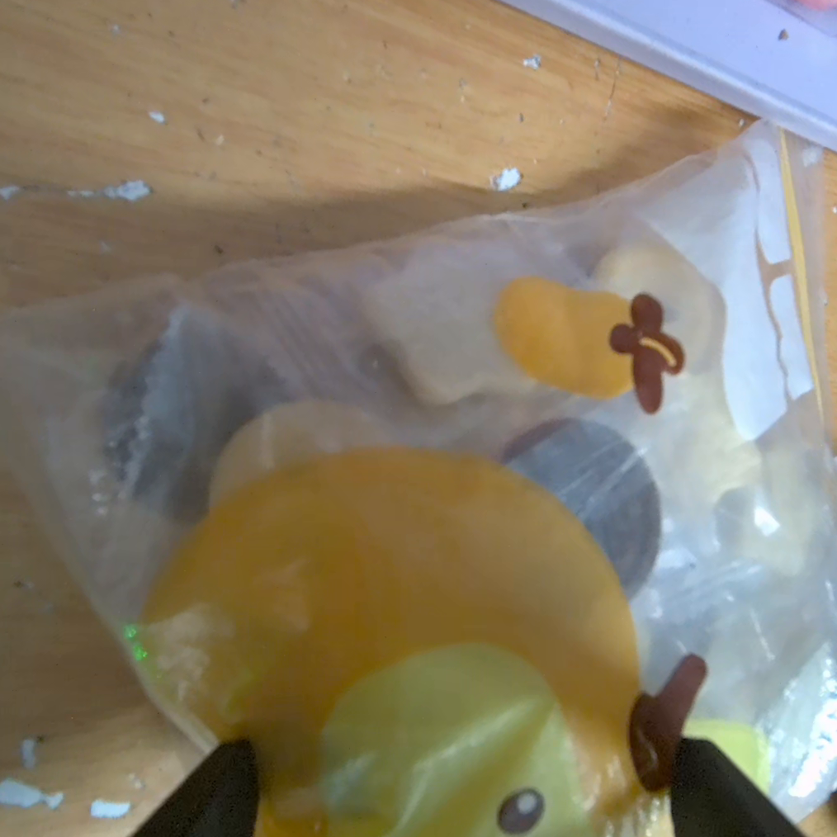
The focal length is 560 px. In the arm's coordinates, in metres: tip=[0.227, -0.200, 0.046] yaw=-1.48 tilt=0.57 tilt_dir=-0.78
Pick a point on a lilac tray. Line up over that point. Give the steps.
Lilac tray: pixel (651, 7)
Going straight down, the gripper lands at: (454, 770)
Offset right in the picture ≈ 0.066 m
Offset up in the picture ≈ 0.146 m
Picture right, in the arm's axes = (cos(yaw), sin(yaw)) = (cos(-1.48), sin(-1.48)) = (0.091, -0.996)
Picture up, in the arm's axes = (-sin(yaw), cos(yaw)) = (0.996, 0.091)
Move = offset right * picture right + offset up * picture up = 0.066 * (0.091, -0.996) + 0.146 * (0.996, 0.091) = (0.151, -0.052) m
New position = tip + move = (0.227, -0.200) + (0.151, -0.052) = (0.378, -0.252) m
Distance to move = sqrt(0.151^2 + (-0.052)^2) = 0.160 m
Already lined up (within 0.02 m)? 0.160 >= 0.02, so no
